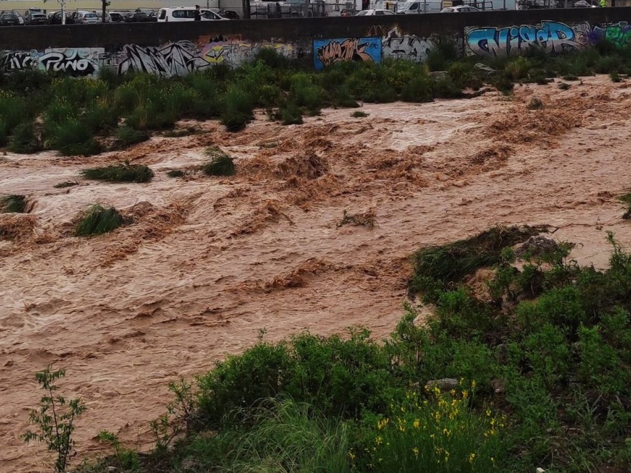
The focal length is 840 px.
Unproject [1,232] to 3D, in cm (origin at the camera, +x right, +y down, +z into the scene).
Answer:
(-401, -5, 1070)

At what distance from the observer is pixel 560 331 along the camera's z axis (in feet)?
20.3

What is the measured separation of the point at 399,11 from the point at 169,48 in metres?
17.0

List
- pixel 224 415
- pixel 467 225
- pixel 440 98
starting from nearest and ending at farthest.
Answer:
1. pixel 224 415
2. pixel 467 225
3. pixel 440 98

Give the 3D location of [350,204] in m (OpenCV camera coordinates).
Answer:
(0.47, -0.44, 11.42)

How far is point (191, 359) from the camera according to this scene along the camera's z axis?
718 centimetres

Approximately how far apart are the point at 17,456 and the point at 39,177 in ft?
28.7

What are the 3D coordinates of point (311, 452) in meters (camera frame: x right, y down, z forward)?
(-0.02, 1.26, 4.94)

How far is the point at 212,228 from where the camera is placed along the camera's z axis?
34.8 feet

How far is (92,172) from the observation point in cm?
1337

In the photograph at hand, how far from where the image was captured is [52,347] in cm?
750

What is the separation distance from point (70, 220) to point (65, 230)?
0.33 m

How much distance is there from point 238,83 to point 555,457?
1724cm

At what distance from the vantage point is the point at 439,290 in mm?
7790

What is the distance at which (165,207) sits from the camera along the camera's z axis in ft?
37.6

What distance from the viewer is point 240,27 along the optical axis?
2578cm

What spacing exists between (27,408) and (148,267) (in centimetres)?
319

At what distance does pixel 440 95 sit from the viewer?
19975mm

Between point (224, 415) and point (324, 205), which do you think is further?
point (324, 205)

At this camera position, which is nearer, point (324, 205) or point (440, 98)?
point (324, 205)

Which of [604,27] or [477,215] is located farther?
[604,27]

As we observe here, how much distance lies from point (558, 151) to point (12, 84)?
1575 cm

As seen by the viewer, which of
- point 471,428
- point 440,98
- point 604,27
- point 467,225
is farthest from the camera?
point 604,27
